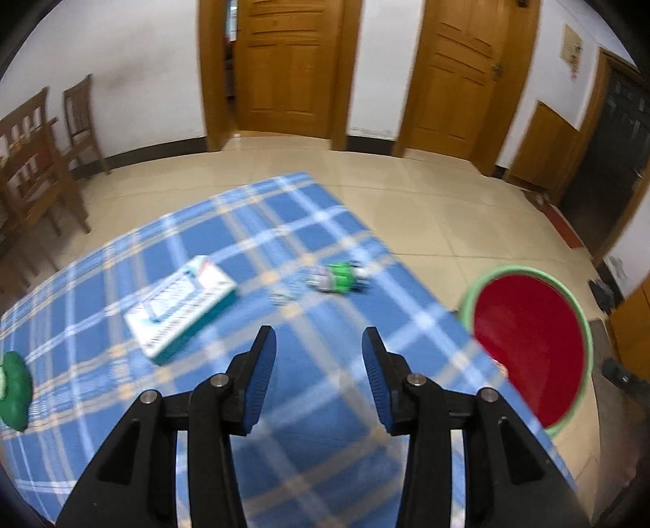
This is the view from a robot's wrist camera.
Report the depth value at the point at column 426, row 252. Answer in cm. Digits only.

105.1

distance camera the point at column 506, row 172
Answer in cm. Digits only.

168.6

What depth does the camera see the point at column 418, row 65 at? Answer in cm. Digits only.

110.9

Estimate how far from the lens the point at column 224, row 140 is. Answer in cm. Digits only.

160.8

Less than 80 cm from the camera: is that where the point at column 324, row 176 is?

No

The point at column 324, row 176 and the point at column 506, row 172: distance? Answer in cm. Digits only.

172.0

